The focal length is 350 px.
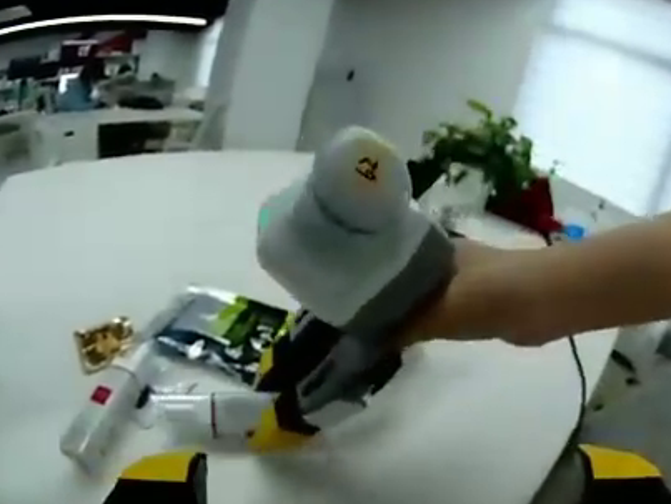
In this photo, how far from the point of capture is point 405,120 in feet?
9.879

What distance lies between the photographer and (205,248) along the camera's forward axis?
488 millimetres

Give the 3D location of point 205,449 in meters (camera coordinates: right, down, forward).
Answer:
(-0.099, 0.136, 0.213)

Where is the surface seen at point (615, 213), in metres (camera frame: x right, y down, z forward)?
(1.836, -0.322, 1.818)

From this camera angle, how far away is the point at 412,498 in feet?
0.659

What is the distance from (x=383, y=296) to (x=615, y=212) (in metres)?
2.493

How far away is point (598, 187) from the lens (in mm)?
1886

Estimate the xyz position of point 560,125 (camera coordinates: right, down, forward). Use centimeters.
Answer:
(153.4, -95.7, 202.9)

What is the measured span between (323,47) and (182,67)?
305.2cm

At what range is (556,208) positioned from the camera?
213.8cm

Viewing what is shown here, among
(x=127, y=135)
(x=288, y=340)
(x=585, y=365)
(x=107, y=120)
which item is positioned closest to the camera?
(x=288, y=340)

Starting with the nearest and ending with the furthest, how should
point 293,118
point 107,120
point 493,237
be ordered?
point 493,237 < point 107,120 < point 293,118

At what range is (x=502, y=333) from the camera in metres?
0.144

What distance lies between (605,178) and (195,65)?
6154 millimetres

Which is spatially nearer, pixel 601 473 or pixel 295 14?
pixel 601 473

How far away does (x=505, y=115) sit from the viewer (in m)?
2.333

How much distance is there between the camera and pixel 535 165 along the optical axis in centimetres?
222.1

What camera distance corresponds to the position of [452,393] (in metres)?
0.311

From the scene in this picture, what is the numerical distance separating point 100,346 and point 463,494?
34.0 cm

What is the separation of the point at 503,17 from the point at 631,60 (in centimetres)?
108.4

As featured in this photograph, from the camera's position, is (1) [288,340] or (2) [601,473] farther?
(1) [288,340]

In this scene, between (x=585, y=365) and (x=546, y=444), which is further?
(x=585, y=365)

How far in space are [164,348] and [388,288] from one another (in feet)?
0.808
